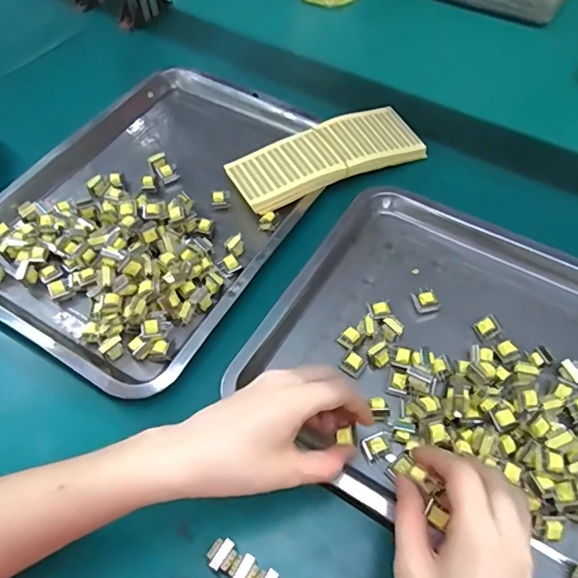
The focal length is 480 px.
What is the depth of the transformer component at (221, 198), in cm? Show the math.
Edge pixels: (220, 190), (220, 209)
Physical size ≈ 2.1 cm
Size in the image = 209 − 190 = 19 px
Distance from the camera = focal length × physical size ÷ size in the image = 480 × 2.1 ÷ 19 = 53.1 cm
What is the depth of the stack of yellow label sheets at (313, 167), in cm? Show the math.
Edge pixels: (235, 187), (409, 127)
Physical size ≈ 20.2 cm
Size in the image = √((409 − 235)² + (187 − 127)²) = 184 px
Distance from the camera = focal length × physical size ÷ size in the image = 480 × 20.2 ÷ 184 = 52.7 cm
